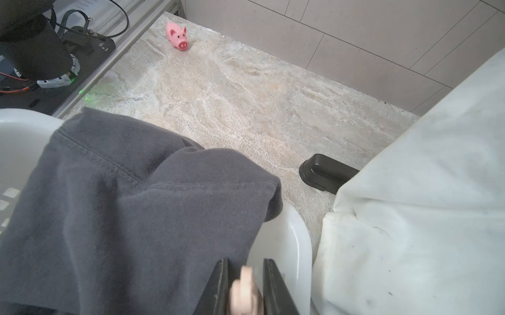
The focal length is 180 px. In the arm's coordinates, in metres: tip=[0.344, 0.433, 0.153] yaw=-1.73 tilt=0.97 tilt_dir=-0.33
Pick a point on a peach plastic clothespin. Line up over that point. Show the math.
Peach plastic clothespin: pixel (246, 292)
Spot straight below the gripper: (246, 268)
Error right in the picture ≈ -0.007 m
Error up in the picture ≈ -0.008 m
Picture right, in the arm's axes = (cos(yaw), sin(yaw)) = (cos(-1.73), sin(-1.73)) = (-0.159, -0.987)
Picture up, in the arm's axes = (-sin(yaw), cos(yaw)) = (0.987, -0.159)
Move = error right * picture right + error up * picture up = -0.007 * (-0.159, -0.987) + (-0.008) * (0.987, -0.159) = (-0.007, 0.008) m
Goal = tip + move = (0.344, 0.433) + (-0.007, 0.008) = (0.337, 0.441) m
Distance to move = sqrt((-0.007)^2 + 0.008^2) = 0.011 m
Lined up before the move (within 0.02 m)? 0.011 < 0.02, so yes
